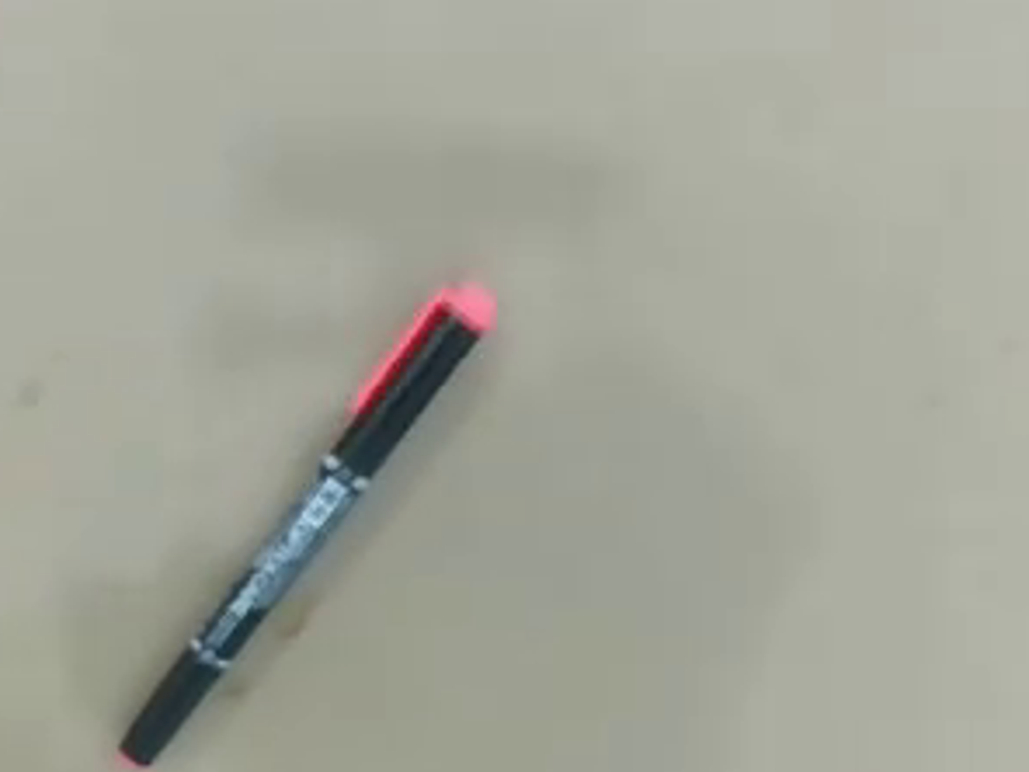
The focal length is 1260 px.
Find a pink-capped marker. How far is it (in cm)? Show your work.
Pixel: (311, 526)
Opposite edges: (125, 758), (477, 288)
Apparent size = √((477 - 125)² + (758 - 288)²) = 587 px
True size ≈ 13.4 cm
Depth = focal length · true size / apparent size = 1260 · 13.4 / 587 = 28.8 cm
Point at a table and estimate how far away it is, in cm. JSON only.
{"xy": [843, 140], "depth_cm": 27.3}
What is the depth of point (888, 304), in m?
0.28
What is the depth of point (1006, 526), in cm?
30.0
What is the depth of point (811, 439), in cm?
29.0
